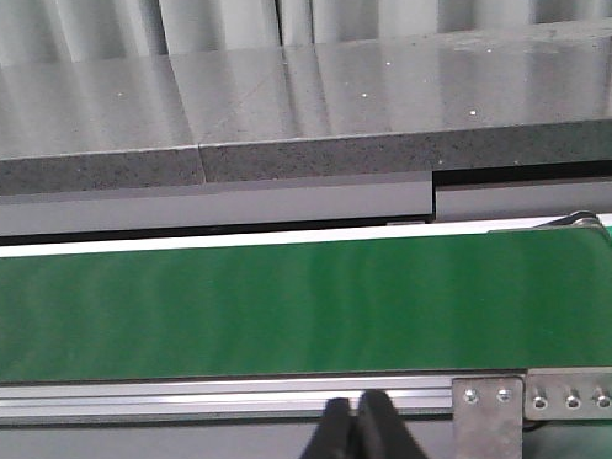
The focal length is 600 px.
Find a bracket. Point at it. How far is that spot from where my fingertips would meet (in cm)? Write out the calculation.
Where the fingertips would meet: pixel (364, 440), depth ≈ 11.7 cm
Bracket: pixel (491, 430), depth ≈ 29.5 cm
Ahead = object depth - fingertip depth = 29.5 - 11.7 = 17.8 cm
Right of the fingertips ≈ 6.3 cm
Down from the fingertips ≈ 4.3 cm
Distance = √(ahead² + right² + down²) = √(17.8² + 6.3² + 4.3²) = 19.4 cm
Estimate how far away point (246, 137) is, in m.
0.577
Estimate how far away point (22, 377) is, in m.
0.317
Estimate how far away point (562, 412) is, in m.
0.283
